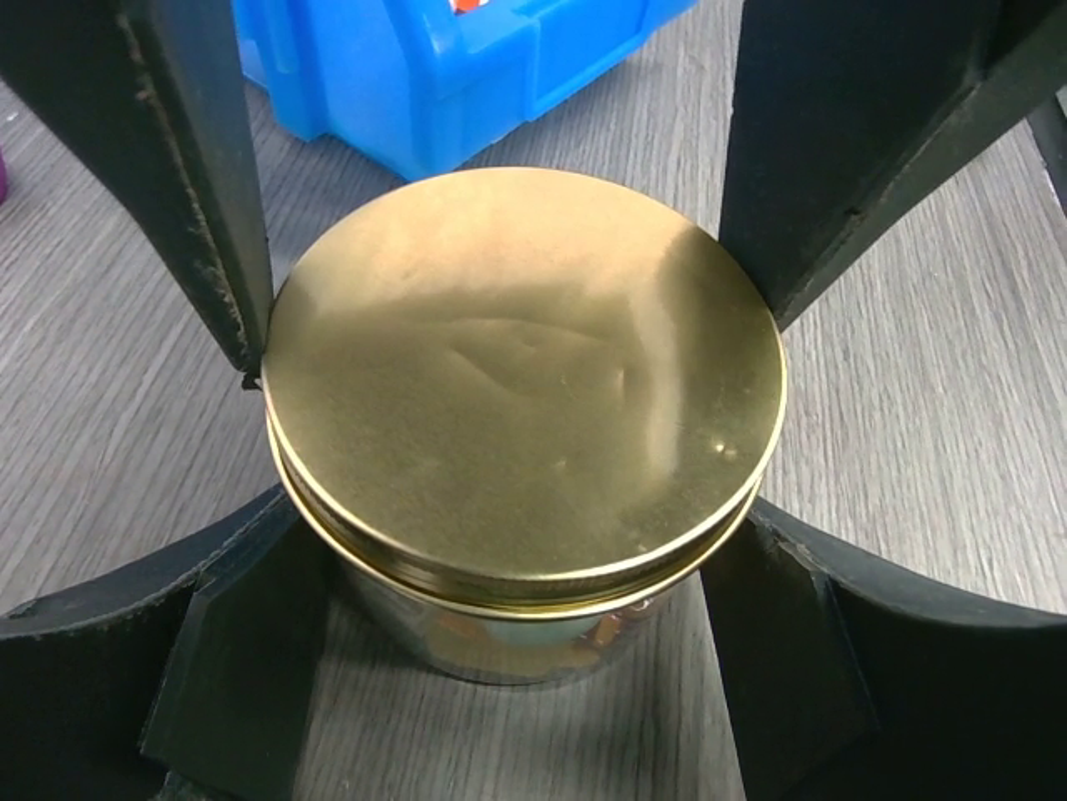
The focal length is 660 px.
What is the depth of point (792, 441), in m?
0.178
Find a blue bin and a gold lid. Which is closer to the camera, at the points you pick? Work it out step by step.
Blue bin: at (417, 82), depth: about 16.2 cm
Gold lid: at (524, 371), depth: about 9.8 cm
Depths: 9.8 < 16.2
Closer: gold lid
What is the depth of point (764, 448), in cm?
9.5
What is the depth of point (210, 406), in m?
0.163
